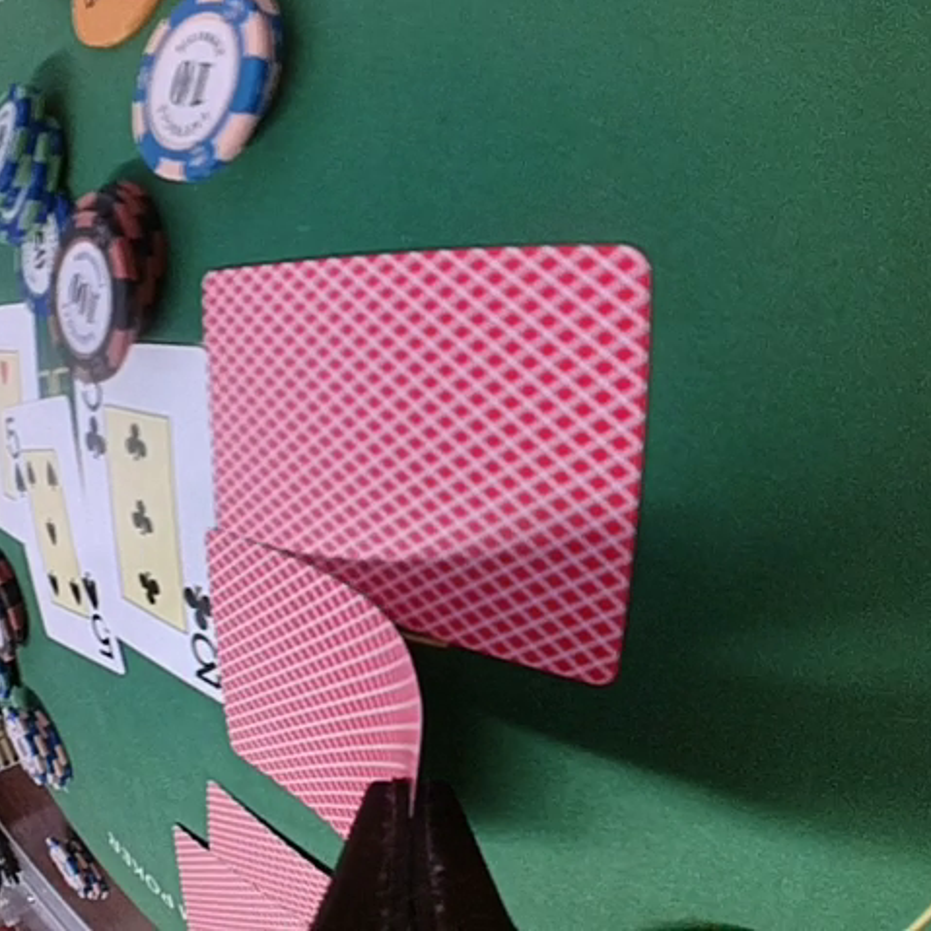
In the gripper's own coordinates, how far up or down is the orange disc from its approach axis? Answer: 13.4 cm up
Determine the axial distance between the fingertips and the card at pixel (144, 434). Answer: 7.8 cm
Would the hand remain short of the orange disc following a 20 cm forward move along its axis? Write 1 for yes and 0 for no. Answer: 0
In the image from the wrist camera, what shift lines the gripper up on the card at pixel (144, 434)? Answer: 6.3 cm to the left, 3.2 cm up
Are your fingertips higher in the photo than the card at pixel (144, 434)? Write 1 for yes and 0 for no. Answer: 0
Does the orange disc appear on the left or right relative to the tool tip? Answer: left
